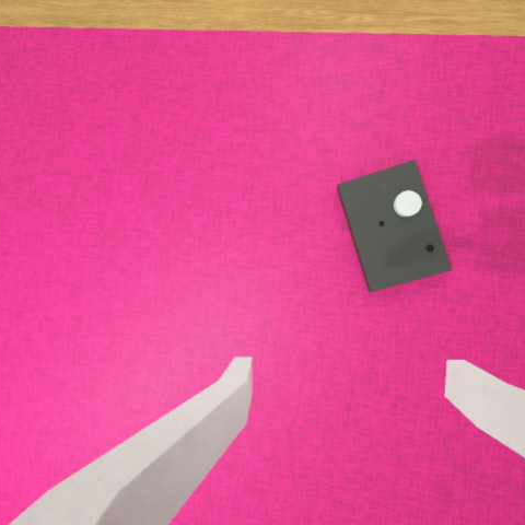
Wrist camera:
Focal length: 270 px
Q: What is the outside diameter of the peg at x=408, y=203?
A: 2.6 centimetres
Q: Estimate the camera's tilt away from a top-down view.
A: 11°
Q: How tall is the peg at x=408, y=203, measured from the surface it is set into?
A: 0.7 centimetres
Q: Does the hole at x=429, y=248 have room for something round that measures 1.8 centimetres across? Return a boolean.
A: False
